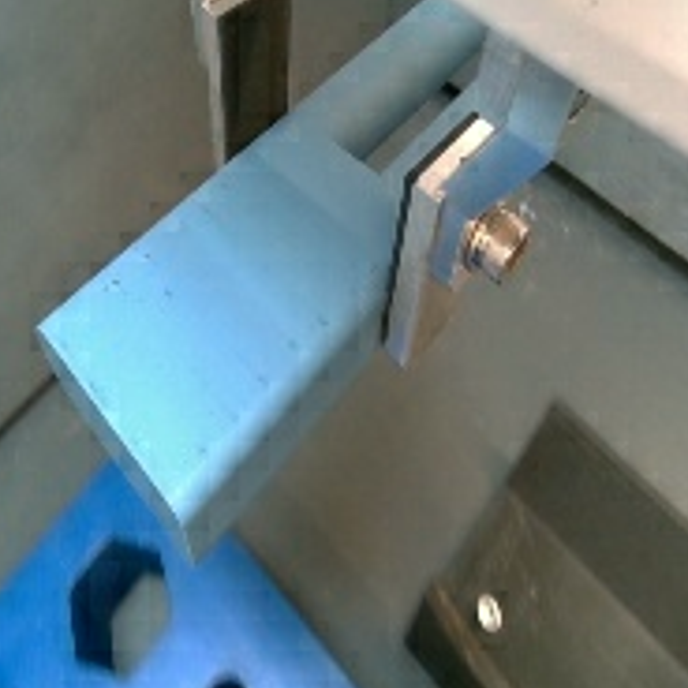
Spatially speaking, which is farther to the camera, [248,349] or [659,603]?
[659,603]

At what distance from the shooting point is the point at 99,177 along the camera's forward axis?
32.0 centimetres

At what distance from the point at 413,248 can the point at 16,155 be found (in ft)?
0.87

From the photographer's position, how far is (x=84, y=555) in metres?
0.24

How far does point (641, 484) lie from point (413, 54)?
17.7 centimetres

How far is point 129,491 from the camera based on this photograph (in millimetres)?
247

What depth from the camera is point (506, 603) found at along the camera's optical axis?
0.27m

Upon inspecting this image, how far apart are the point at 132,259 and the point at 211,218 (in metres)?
0.02

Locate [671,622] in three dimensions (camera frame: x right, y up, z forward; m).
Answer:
(0.141, -0.091, 0.265)

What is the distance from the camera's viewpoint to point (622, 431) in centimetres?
31.5

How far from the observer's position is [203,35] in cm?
14.1

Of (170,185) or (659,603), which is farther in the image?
(170,185)

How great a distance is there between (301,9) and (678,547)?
30.8 cm

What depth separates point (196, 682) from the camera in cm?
21.8

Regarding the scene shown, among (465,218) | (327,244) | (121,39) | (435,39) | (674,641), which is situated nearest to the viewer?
(465,218)

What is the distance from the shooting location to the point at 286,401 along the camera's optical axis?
4.72 inches

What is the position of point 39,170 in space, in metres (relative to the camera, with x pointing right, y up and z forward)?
(-0.164, 0.071, 0.302)

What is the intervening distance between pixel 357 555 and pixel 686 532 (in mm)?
141

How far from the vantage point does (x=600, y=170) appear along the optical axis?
360mm

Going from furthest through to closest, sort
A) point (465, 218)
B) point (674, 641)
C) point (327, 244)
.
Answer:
point (674, 641) → point (327, 244) → point (465, 218)

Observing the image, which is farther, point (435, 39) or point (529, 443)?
point (529, 443)

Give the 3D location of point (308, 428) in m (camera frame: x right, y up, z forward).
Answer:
(-0.008, -0.014, 0.133)

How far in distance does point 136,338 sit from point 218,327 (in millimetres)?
17
